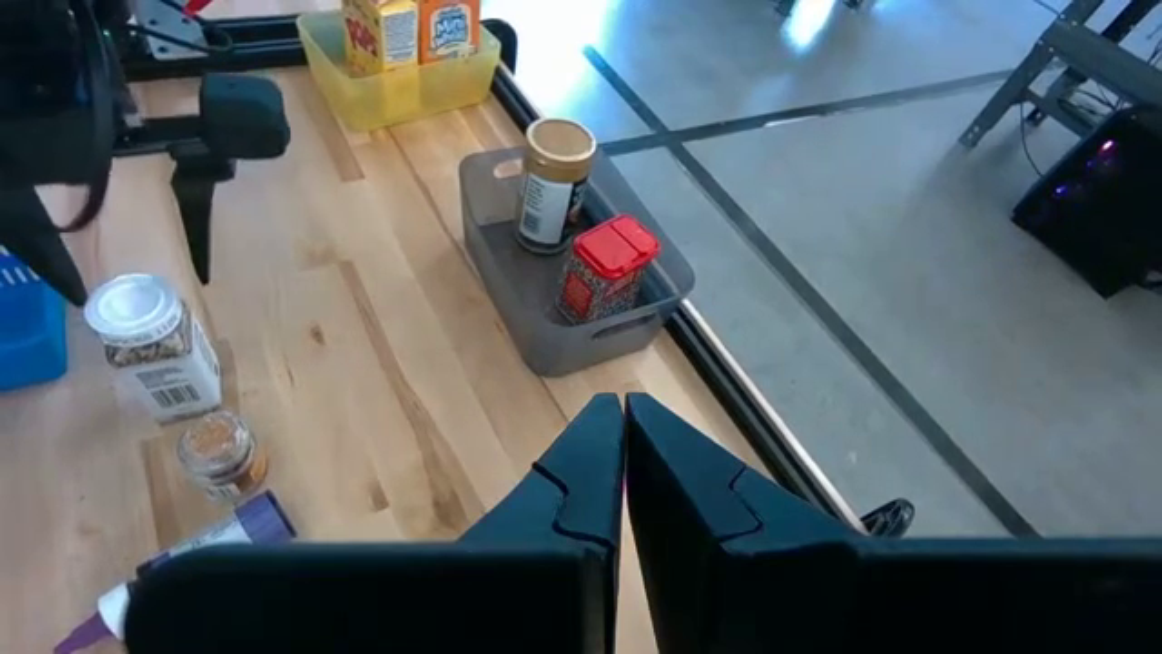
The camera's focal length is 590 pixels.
<question>length the tan-lidded jar at (x=563, y=144) please
A: 8.6 inches
B: 4.6 inches</question>
<answer>B</answer>
<question>teleop here, will the tan-lidded jar at (x=563, y=144) fit between the pads at 1 inch open?
A: No
B: Yes</question>
<answer>A</answer>
<question>From this vantage point, how far off is the grey bin?
A: 8.6 inches
B: 17.5 inches</question>
<answer>B</answer>
<question>Identify whichever of the tan-lidded jar at (x=563, y=144) and the small labelled jar at (x=220, y=453) lies farther from the camera.
A: the tan-lidded jar
B: the small labelled jar</question>
<answer>A</answer>
